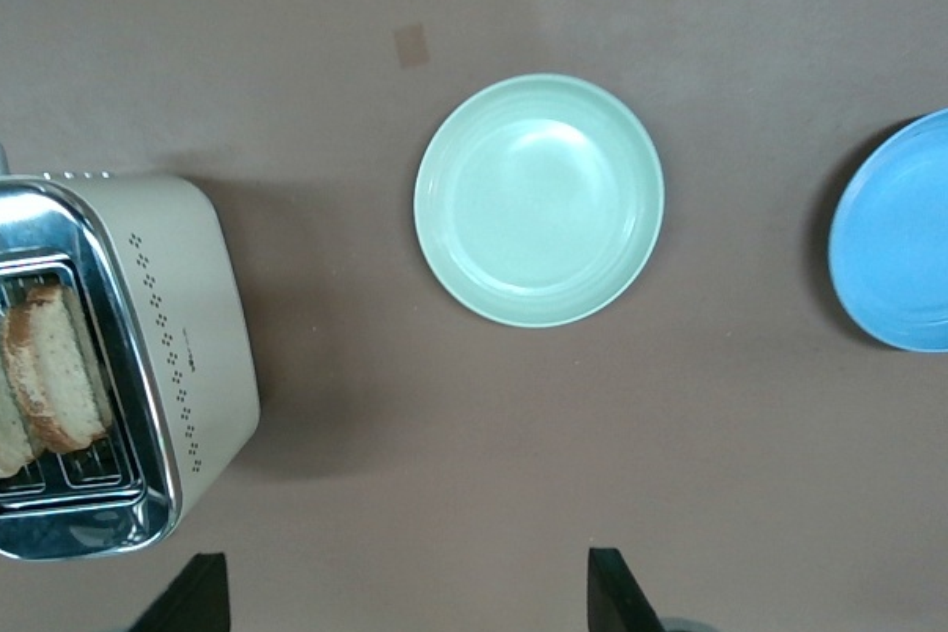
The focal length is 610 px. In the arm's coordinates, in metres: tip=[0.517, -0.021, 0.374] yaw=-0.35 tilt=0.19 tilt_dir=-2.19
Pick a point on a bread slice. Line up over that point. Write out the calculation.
Bread slice: pixel (47, 346)
Going straight down, the gripper lands at: (458, 290)
Error right in the image: about -0.224 m
Error up in the image: about 0.011 m, after correcting for the viewing angle (in raw pixels, the point is below the landing spot)
Image right, in the arm's axes = (cos(yaw), sin(yaw)) = (cos(-0.35), sin(-0.35)) = (0.939, -0.343)
Image up, in the arm's axes = (-sin(yaw), cos(yaw)) = (0.343, 0.939)
Move = error right * image right + error up * image up = -0.224 * (0.939, -0.343) + 0.011 * (0.343, 0.939) = (-0.207, 0.087) m
Target = tip + move = (0.517, -0.021) + (-0.207, 0.087) = (0.310, 0.066) m
Length of the move = sqrt((-0.207)^2 + 0.087^2) = 0.225 m
Lined up to begin with (within 0.02 m)? 0.225 >= 0.02, so no
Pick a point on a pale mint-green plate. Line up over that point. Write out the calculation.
Pale mint-green plate: pixel (541, 194)
Going straight down, the gripper lands at: (458, 290)
Error right in the image: about 0.070 m
Error up in the image: about 0.078 m
Image right, in the arm's axes = (cos(yaw), sin(yaw)) = (cos(-0.35), sin(-0.35)) = (0.939, -0.343)
Image up, in the arm's axes = (-sin(yaw), cos(yaw)) = (0.343, 0.939)
Move = error right * image right + error up * image up = 0.070 * (0.939, -0.343) + 0.078 * (0.343, 0.939) = (0.092, 0.049) m
Target = tip + move = (0.517, -0.021) + (0.092, 0.049) = (0.609, 0.028) m
Length of the move = sqrt(0.092^2 + 0.049^2) = 0.104 m
Lined up to begin with (within 0.02 m)? 0.104 >= 0.02, so no
